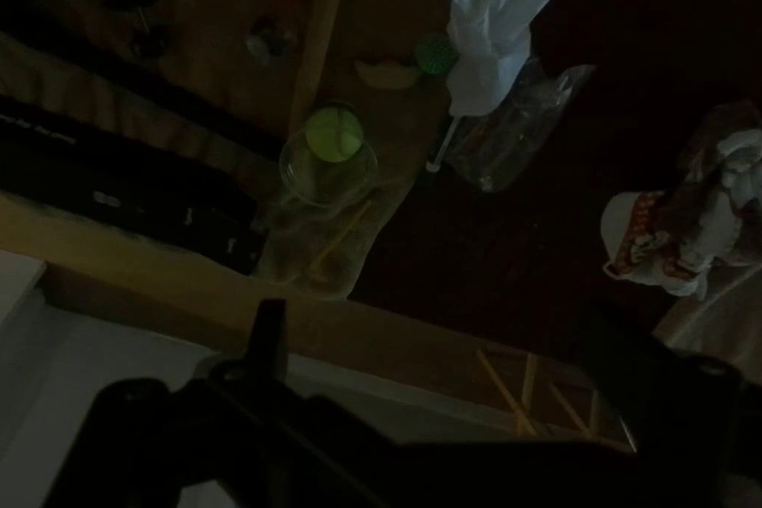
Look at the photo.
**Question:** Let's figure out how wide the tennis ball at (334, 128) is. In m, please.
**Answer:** 0.058m.

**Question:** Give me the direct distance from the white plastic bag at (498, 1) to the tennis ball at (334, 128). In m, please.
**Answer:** 0.188m.

